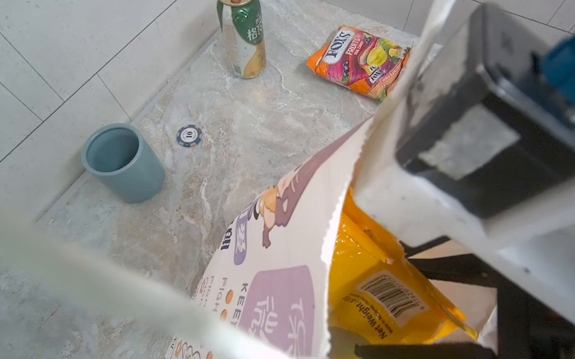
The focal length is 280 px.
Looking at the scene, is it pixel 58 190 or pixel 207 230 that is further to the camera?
pixel 58 190

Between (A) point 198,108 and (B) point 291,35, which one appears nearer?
(A) point 198,108

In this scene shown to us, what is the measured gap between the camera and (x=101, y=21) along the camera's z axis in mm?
456

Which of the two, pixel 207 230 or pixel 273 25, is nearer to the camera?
pixel 207 230

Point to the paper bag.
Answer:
[274,303]

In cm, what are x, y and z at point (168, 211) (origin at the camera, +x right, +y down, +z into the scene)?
(-17.2, 4.6, 42.1)

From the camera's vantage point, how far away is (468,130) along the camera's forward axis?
6.3 centimetres

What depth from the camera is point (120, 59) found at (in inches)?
19.52

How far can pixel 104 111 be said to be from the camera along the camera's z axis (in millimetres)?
493

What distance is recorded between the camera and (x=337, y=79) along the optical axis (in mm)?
530

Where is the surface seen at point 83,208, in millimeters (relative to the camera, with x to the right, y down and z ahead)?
(-297, 42, 429)

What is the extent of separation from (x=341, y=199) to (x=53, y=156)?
1.673 feet

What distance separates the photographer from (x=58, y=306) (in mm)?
359

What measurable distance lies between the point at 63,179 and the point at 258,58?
14.20 inches

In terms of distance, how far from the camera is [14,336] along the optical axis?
34.3 centimetres

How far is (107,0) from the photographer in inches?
17.89

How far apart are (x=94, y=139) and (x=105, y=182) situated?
0.195 ft
